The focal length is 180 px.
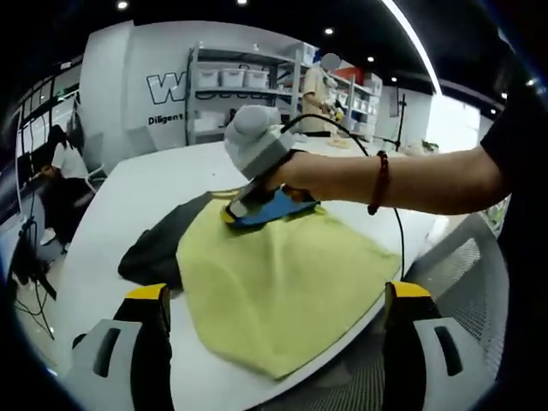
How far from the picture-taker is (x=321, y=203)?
0.46 metres

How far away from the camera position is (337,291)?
0.23 metres

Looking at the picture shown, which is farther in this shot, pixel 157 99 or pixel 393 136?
pixel 393 136

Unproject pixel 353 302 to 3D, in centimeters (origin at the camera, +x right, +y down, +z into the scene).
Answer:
(10.5, 13.7, 21.4)

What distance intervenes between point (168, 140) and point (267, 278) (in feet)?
8.76

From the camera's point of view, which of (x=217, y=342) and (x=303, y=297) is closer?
(x=217, y=342)

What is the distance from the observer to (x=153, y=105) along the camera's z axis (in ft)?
5.88

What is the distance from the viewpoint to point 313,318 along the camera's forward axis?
19.5cm

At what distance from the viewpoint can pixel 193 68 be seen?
1.43 meters

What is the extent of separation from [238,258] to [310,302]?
13.1 centimetres

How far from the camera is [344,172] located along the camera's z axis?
0.17 m

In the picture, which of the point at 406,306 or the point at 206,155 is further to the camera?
the point at 206,155

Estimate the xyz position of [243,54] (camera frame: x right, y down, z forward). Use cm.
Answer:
(-46.9, -204.4, 179.9)

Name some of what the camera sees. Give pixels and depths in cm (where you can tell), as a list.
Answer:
- blue sleeve (274, 205)
- shirt (282, 287): 23.7 cm

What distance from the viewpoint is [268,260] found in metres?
0.28

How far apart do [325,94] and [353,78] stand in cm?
241.0

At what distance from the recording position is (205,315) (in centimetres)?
18.4

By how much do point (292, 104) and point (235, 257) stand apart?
269.5 cm
